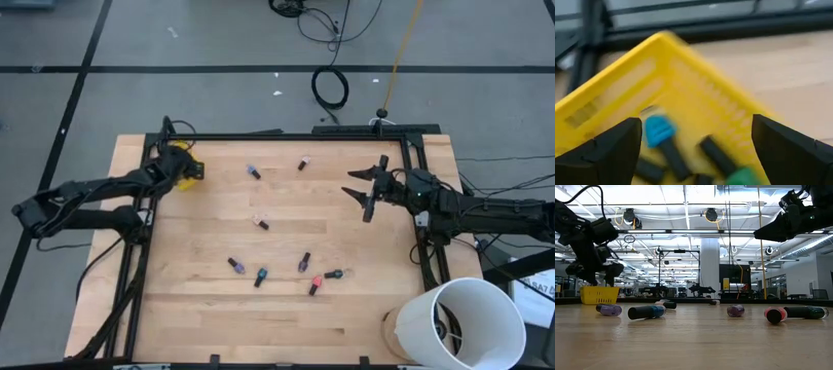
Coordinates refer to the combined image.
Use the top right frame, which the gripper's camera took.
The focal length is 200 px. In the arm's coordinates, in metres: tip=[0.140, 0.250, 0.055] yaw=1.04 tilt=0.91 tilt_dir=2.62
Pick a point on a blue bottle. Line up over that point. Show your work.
Blue bottle: pixel (662, 135)
Going straight down, the gripper lands at: (691, 151)
Offset right in the image ≈ -0.023 m
Offset up in the image ≈ 0.009 m
Image right, in the arm's axes = (cos(yaw), sin(yaw)) = (cos(1.04), sin(1.04)) = (0.506, 0.862)
Image up, in the arm's axes = (-sin(yaw), cos(yaw)) = (-0.862, 0.506)
Move = offset right · image right + offset up · image up = -0.023 · (0.506, 0.862) + 0.009 · (-0.862, 0.506) = (-0.019, -0.015) m
New position = tip + move = (0.140, 0.250) + (-0.019, -0.015) = (0.121, 0.235) m
Distance to move = √((-0.019)² + (-0.015)²) = 0.024 m
Lined up before moving (within 0.02 m)? 0.024 ≥ 0.02, so no
